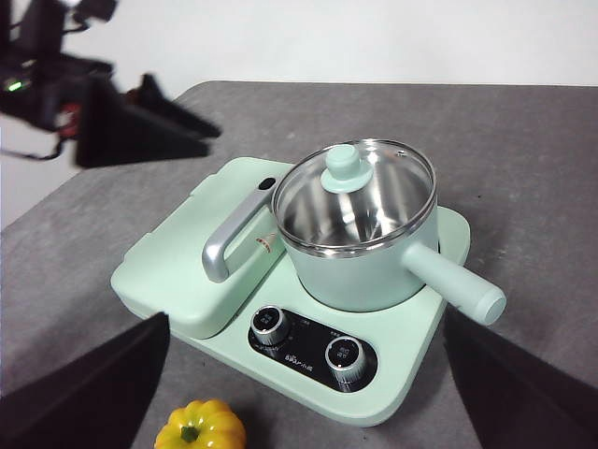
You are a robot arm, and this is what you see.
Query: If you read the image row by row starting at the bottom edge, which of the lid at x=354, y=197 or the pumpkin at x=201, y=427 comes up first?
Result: the pumpkin
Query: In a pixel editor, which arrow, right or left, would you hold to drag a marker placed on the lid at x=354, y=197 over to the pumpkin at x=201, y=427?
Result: left
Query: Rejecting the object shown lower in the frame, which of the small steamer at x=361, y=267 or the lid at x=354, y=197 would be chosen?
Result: the lid
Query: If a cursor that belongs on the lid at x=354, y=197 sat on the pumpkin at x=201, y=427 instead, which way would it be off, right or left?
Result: left
